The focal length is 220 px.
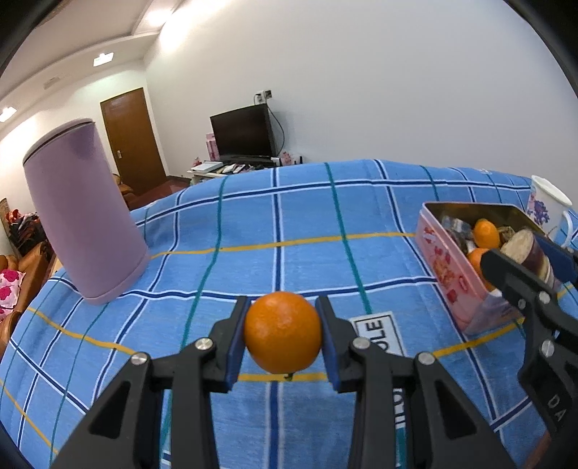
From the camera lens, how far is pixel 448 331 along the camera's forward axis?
0.438 feet

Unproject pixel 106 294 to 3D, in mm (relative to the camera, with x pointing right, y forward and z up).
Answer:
(-231, 217, -63)

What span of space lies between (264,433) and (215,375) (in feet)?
0.263

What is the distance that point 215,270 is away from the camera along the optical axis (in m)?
0.240

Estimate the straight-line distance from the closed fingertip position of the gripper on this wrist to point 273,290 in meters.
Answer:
0.078

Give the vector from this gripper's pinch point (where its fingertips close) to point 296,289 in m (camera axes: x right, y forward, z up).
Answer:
(0.013, 0.075, -0.006)

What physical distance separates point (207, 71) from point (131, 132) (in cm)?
240.0

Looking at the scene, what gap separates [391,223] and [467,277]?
14.2 centimetres

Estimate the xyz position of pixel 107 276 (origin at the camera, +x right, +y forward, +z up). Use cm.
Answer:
(-22.3, 21.4, -3.8)

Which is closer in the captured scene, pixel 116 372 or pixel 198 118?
pixel 116 372

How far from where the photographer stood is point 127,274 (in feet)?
0.779

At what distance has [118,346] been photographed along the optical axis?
6.30 inches

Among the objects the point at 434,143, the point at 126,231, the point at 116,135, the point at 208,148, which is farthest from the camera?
the point at 116,135

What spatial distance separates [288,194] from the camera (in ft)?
0.945

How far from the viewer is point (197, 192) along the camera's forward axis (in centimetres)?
31.5

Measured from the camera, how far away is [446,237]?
0.165 m

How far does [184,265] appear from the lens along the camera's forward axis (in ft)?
0.834

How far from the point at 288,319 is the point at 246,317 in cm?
2.1

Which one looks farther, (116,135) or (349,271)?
(116,135)

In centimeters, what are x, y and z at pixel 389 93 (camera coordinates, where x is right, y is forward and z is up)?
(59.9, 91.0, 85.8)

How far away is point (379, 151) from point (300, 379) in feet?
4.472

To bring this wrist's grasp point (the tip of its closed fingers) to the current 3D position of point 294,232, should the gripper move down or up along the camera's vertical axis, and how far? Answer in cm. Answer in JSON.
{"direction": "up", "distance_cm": 5.2}

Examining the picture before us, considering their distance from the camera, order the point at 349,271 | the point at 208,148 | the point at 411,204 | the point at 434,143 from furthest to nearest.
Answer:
the point at 208,148
the point at 434,143
the point at 411,204
the point at 349,271

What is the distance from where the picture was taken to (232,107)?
178.5 centimetres

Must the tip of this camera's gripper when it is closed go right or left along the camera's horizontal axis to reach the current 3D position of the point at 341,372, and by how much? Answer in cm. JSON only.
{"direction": "right", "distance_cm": 2.1}

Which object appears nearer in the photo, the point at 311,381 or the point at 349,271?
the point at 311,381

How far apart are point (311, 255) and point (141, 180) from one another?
4407mm
